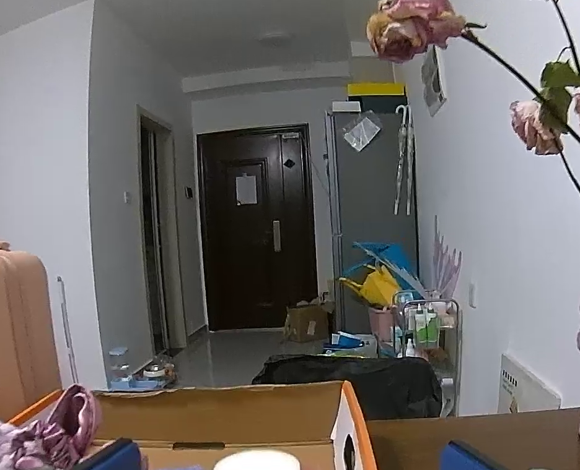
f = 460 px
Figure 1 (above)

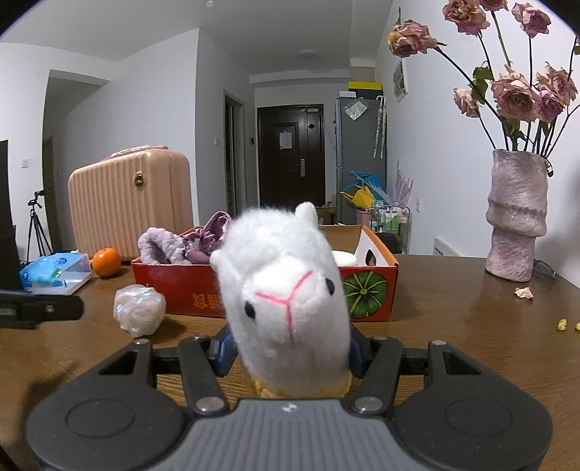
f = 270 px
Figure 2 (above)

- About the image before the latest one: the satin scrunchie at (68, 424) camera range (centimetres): 31
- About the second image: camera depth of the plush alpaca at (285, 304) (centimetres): 7
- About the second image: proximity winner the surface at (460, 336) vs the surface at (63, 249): surface at (460, 336)
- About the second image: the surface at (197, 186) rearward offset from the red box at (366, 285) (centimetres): 234
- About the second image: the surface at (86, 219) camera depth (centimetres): 48
